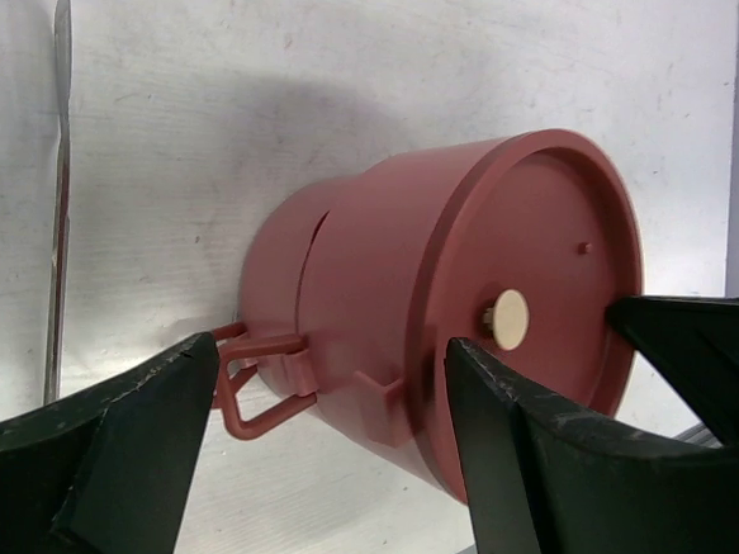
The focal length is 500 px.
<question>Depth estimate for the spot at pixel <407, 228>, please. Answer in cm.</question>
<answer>The camera is 15.7 centimetres from the spot at pixel <407, 228>.</answer>
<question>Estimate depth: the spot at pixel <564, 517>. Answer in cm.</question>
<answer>It's about 6.7 centimetres away.</answer>
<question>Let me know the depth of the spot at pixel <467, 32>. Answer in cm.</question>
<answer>Around 34.9 centimetres.</answer>
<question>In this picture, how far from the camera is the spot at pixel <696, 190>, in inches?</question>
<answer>Its depth is about 22.7 inches.</answer>
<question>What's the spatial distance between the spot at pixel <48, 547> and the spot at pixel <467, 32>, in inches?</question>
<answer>Somewhere around 14.5 inches.</answer>
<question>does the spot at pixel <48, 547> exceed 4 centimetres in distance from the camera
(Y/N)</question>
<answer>Y.</answer>
